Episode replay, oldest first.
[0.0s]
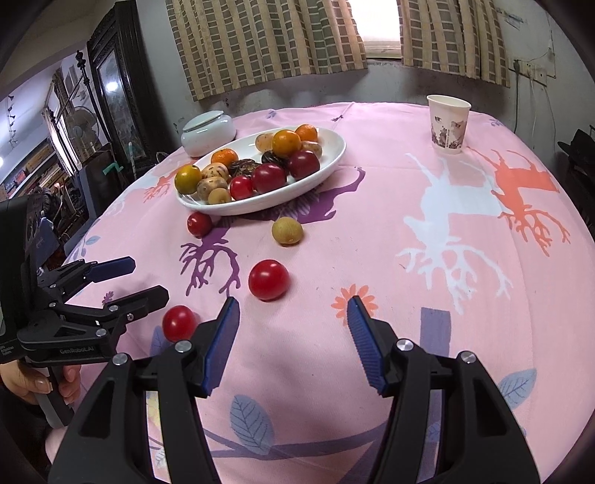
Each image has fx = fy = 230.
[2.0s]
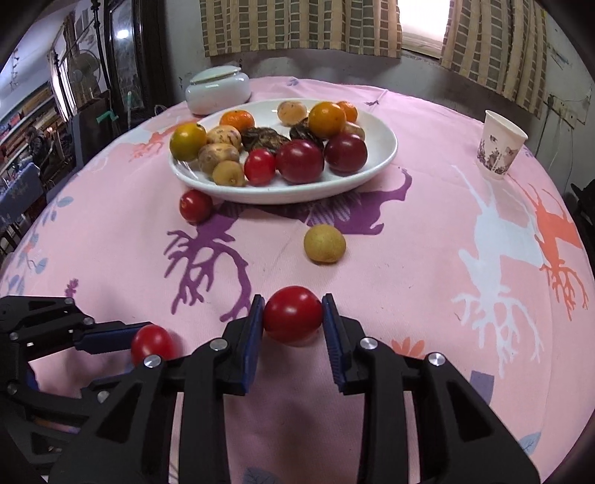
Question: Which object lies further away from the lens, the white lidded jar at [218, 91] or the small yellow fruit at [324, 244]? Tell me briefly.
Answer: Farther: the white lidded jar

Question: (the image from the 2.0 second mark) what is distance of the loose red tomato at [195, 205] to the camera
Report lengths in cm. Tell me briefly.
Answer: Roughly 17.7 cm from the viewpoint.

